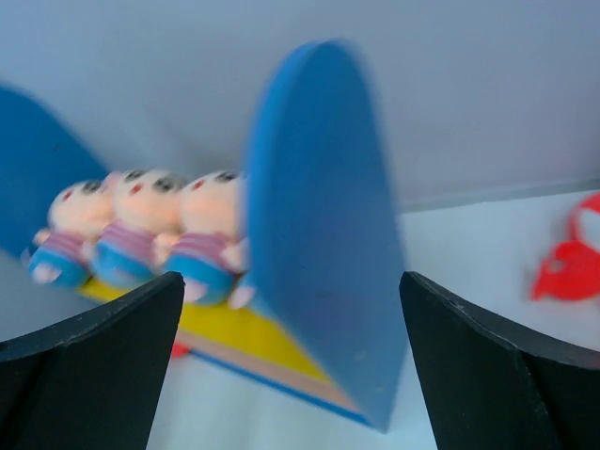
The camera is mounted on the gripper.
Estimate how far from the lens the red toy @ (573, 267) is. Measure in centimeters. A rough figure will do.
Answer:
56 centimetres
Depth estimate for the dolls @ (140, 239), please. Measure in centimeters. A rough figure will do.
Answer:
47 centimetres
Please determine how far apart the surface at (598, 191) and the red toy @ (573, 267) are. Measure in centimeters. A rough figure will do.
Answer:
23 centimetres
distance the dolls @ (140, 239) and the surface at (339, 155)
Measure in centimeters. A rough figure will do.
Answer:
32 centimetres
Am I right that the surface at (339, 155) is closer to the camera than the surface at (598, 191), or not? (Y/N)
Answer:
Y
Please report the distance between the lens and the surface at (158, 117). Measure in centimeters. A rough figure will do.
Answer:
67 centimetres
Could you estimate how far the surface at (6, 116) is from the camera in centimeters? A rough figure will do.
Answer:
49 centimetres
